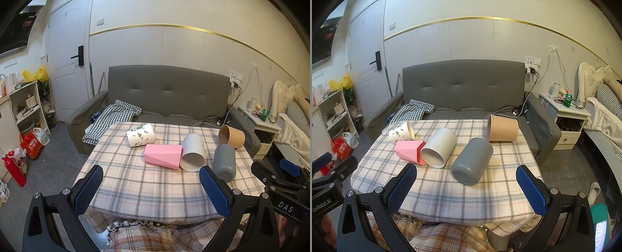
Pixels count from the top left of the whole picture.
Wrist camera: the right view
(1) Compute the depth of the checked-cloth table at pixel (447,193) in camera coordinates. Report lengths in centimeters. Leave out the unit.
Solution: 23.9
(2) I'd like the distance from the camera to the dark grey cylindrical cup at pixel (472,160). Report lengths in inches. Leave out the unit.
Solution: 9.6
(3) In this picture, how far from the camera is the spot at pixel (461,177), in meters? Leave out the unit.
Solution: 0.244
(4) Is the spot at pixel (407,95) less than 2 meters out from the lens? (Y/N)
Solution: Y
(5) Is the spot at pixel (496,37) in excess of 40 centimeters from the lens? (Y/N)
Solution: Y
